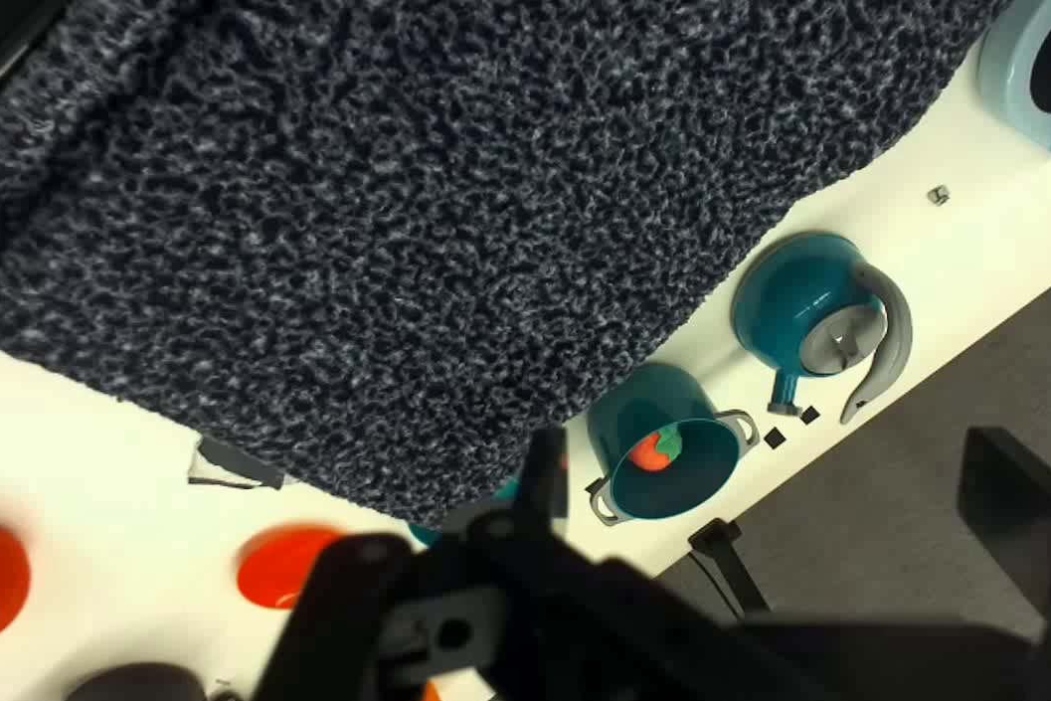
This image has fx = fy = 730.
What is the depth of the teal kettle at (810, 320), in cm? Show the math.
True span: about 14.0 cm
Edge pixels: (759, 260), (875, 397)
Span in pixels = sqrt((875 - 759)^2 + (397 - 260)^2) = 180 px
Depth = focal length * true span / span in pixels = 730 * 14.0 / 180 = 56.8 cm
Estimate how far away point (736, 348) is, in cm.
64.7
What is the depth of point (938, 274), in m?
0.675
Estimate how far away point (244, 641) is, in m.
0.661
